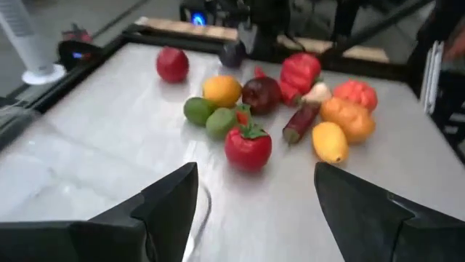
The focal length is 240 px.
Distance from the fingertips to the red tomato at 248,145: 20.8 centimetres.
